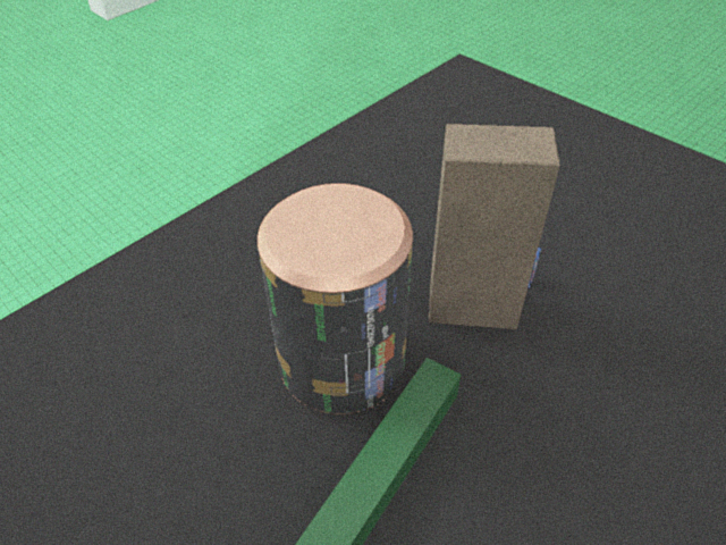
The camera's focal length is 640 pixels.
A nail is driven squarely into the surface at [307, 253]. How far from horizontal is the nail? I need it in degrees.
90 deg
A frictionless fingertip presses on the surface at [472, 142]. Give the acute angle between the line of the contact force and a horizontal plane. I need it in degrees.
90 deg
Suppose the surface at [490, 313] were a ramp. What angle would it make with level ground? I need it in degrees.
90 deg
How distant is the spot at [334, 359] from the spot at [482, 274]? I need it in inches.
4 inches
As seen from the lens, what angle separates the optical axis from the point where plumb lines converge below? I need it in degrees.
43 deg
